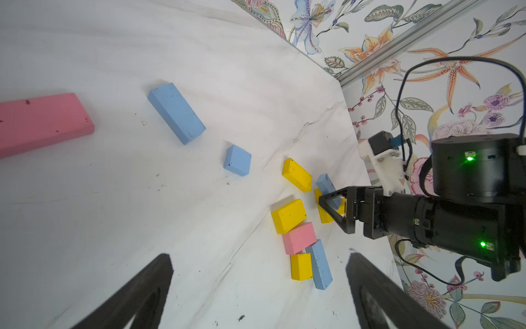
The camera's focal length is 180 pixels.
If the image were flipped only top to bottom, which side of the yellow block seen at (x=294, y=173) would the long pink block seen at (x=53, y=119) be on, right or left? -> left
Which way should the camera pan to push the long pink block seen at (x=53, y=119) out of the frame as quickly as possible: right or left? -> right
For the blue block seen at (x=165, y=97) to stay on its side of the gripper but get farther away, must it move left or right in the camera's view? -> left
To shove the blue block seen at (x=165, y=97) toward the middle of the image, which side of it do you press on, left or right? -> left
